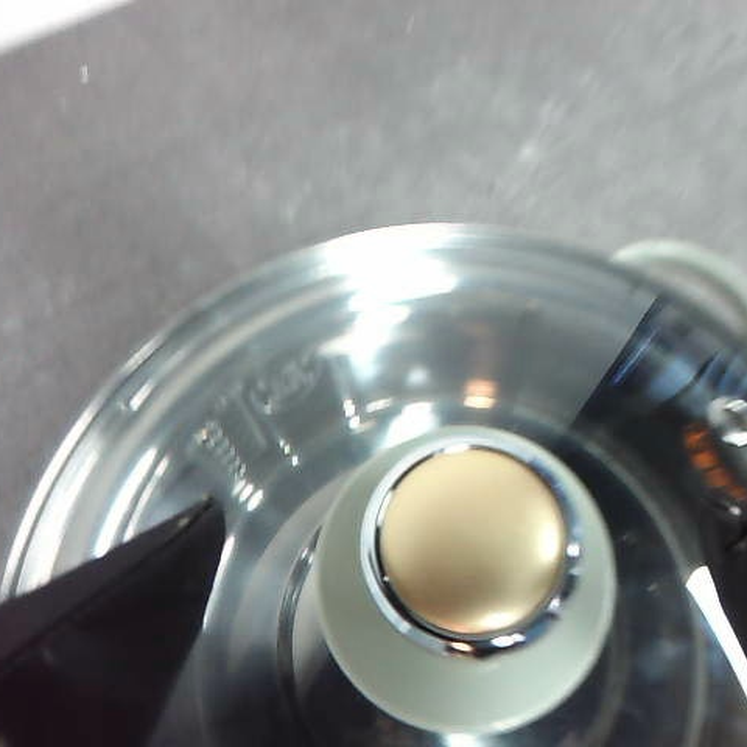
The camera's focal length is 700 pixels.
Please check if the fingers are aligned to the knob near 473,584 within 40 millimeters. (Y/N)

Y.

